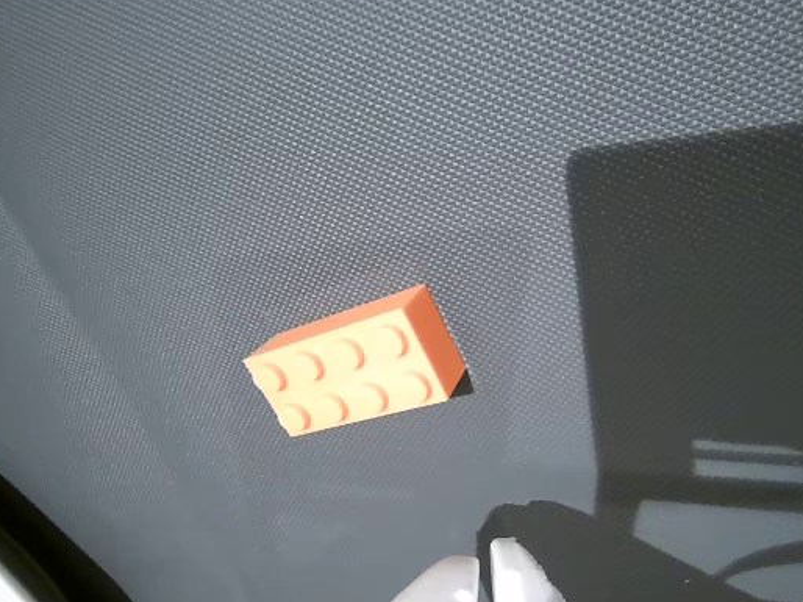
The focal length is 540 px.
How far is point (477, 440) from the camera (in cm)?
9.7
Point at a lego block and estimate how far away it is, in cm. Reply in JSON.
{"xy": [378, 358], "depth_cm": 8.4}
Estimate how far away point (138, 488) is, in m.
0.144
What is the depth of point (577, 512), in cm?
9.5
